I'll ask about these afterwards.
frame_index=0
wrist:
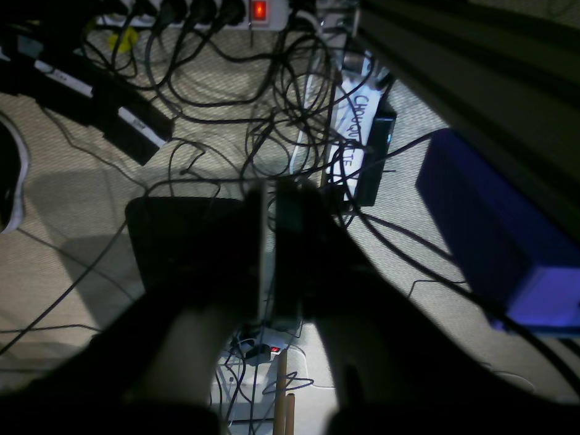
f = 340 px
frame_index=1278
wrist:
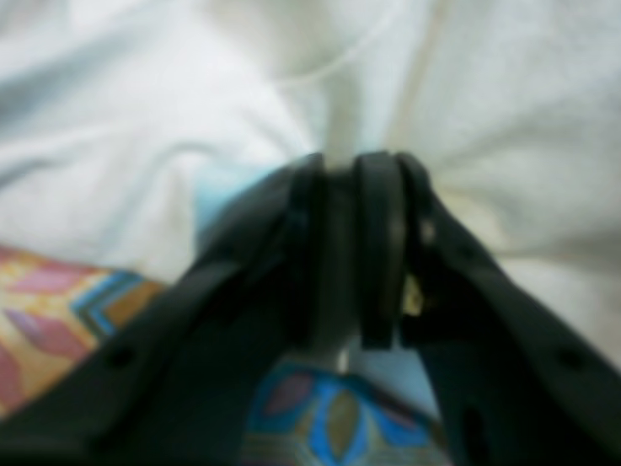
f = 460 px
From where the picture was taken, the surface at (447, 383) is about 0.085 metres away.
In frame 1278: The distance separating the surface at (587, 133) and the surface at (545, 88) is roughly 0.020 metres.
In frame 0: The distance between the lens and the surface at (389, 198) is 0.806 metres.
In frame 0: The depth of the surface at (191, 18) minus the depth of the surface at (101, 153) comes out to -0.207 metres.
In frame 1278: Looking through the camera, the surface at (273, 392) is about 0.131 metres away.
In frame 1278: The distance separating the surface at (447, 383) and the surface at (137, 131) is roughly 0.095 metres.
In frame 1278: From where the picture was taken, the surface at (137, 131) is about 0.121 metres away.
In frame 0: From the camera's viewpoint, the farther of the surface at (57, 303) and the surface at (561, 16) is the surface at (57, 303).
